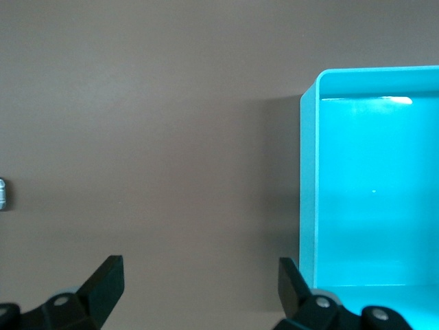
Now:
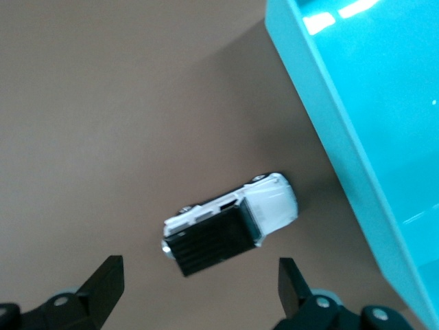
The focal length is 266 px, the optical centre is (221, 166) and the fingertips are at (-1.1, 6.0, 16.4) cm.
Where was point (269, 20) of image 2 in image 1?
[302, 99]
